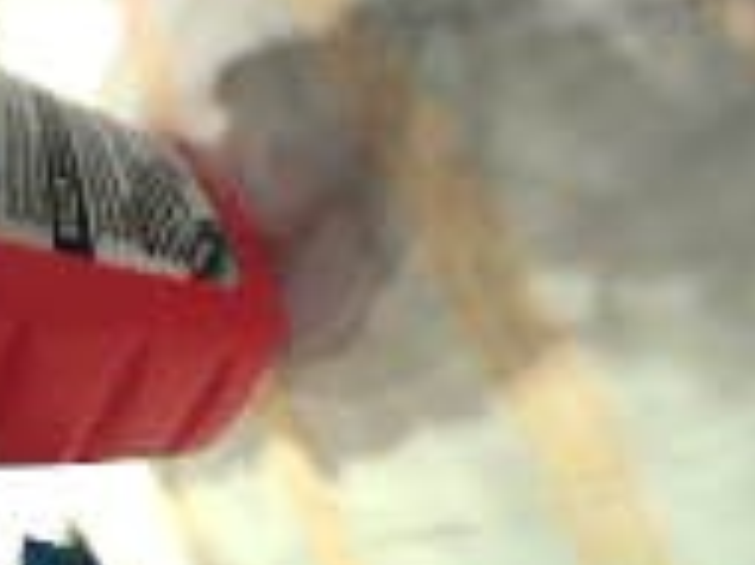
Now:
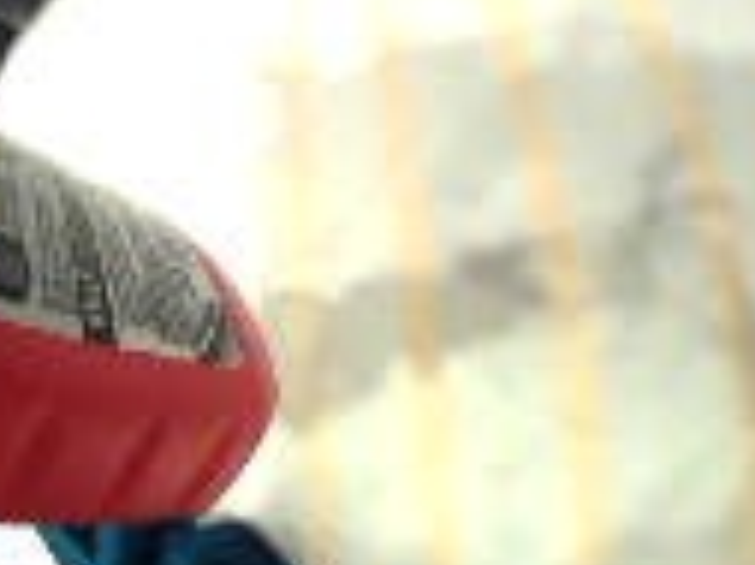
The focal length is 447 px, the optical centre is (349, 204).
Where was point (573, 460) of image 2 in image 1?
[583, 497]
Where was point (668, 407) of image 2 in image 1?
[752, 313]
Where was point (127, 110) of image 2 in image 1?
out of view
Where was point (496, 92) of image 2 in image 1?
out of view
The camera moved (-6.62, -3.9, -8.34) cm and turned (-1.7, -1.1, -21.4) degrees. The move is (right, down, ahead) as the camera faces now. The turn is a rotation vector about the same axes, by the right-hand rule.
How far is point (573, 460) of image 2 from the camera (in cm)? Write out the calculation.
Match in image 1: (583, 497)
Lens distortion: too large to triangulate
Depth ≈ 14.8 cm
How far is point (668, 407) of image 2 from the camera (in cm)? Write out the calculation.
Match in image 1: (752, 313)
Lens distortion: too large to triangulate
Depth ≈ 13.6 cm
